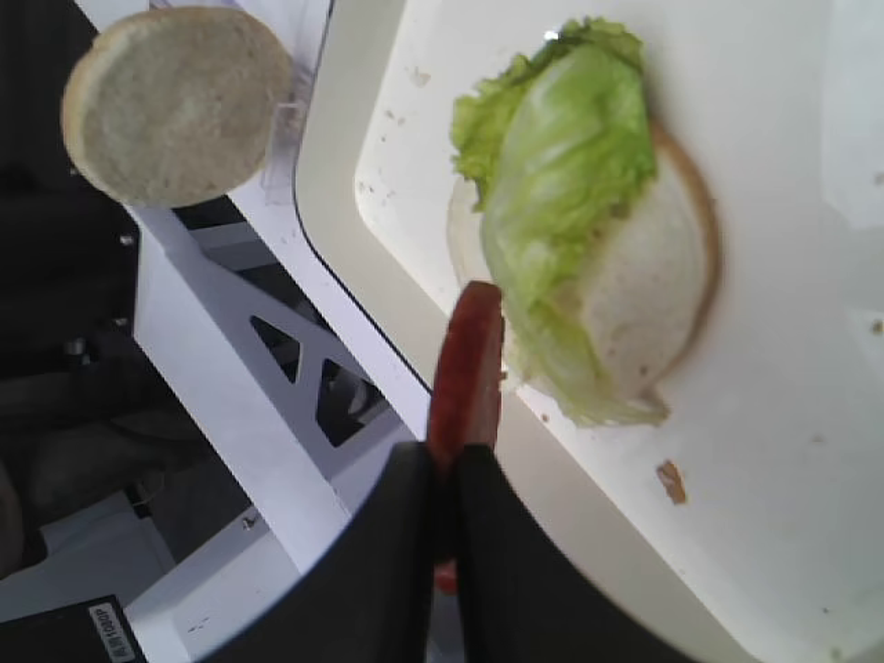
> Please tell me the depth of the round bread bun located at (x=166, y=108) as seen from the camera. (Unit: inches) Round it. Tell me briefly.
10 inches, roughly.
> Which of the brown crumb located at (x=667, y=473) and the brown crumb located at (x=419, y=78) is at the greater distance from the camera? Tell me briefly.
The brown crumb located at (x=419, y=78), it's more distant.
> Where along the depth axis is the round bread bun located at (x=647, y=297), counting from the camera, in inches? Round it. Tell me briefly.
7 inches from the camera.
